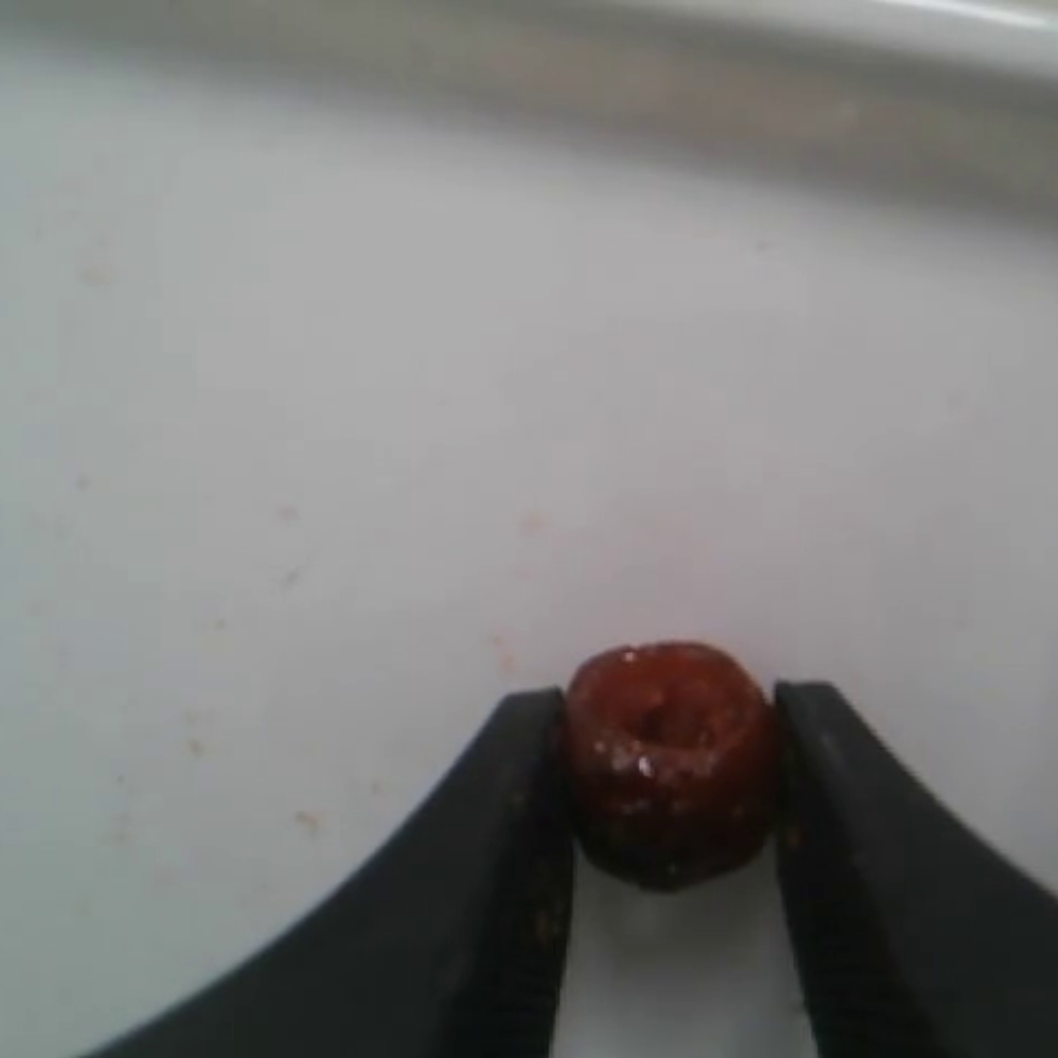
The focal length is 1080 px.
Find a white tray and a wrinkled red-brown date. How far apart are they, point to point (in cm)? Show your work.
White tray: pixel (419, 353), depth ≈ 11.9 cm
Wrinkled red-brown date: pixel (668, 726), depth ≈ 10.8 cm
Offset across the image ≈ 4.7 cm
Depth offset = 11.9 − 10.8 = 1.1 cm
Straight-line distance = √(offset across the image² + depth offset²) = √(4.7² + 1.1²) = 4.8 cm
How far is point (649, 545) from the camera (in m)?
0.12
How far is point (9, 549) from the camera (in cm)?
12.4
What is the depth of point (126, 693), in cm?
12.5
